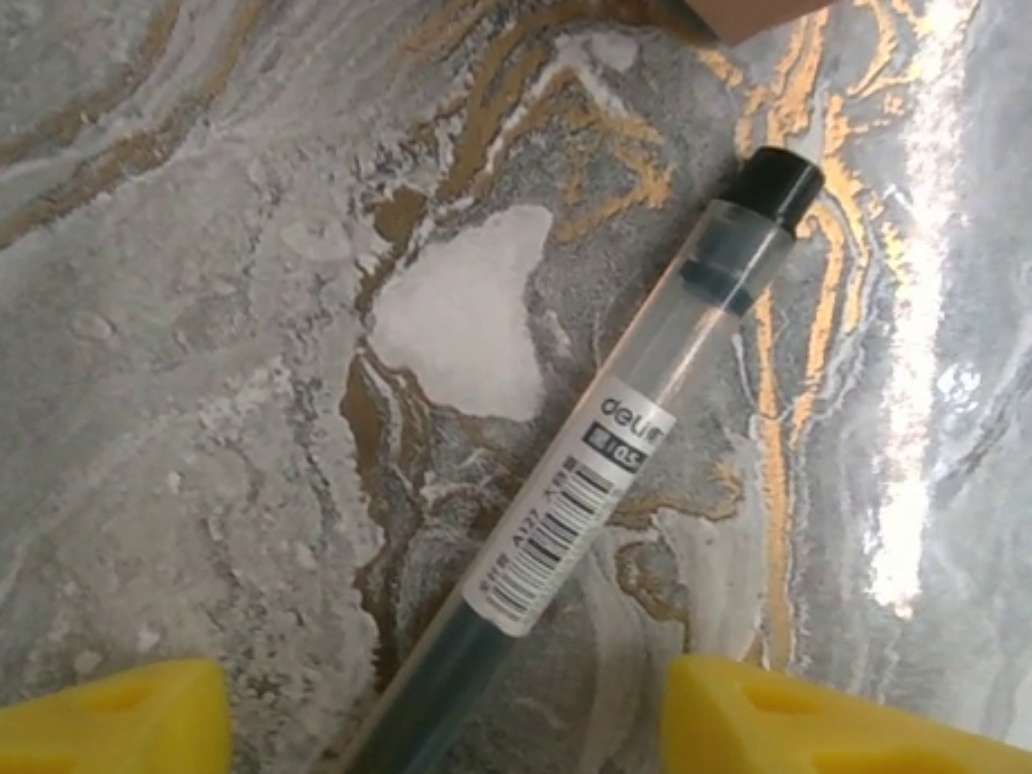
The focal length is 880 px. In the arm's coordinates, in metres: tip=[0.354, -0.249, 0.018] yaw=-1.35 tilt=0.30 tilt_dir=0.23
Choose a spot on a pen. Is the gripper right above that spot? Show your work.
Pen: at (624, 445)
Spot straight below the gripper: (442, 707)
Offset right in the picture ≈ 0.017 m
Offset up in the picture ≈ 0.030 m
Picture right, in the arm's axes = (cos(yaw), sin(yaw)) = (cos(-1.35), sin(-1.35)) = (0.219, -0.976)
Picture up, in the arm's axes = (-sin(yaw), cos(yaw)) = (0.976, 0.219)
Move = offset right × picture right + offset up × picture up = 0.017 × (0.219, -0.976) + 0.030 × (0.976, 0.219) = (0.033, -0.010) m
Target = tip + move = (0.354, -0.249) + (0.033, -0.010) = (0.387, -0.259) m
Distance to move = √(0.033² + (-0.010)²) = 0.034 m
Lined up (within 0.02 m)? 0.034 ≥ 0.02, so no
